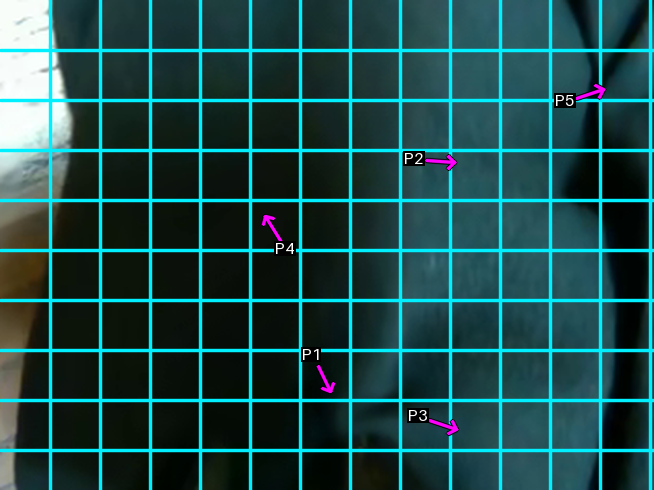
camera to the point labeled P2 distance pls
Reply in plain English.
0.139m from the camera.
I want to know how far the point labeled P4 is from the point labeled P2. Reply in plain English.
About 0.040m apart.
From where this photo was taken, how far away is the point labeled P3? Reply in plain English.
Looks like 0.134m.
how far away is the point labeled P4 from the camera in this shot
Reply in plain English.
Approximately 0.135m.
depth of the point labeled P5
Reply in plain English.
0.152m.
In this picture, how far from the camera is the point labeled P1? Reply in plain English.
Depth: 0.133m.
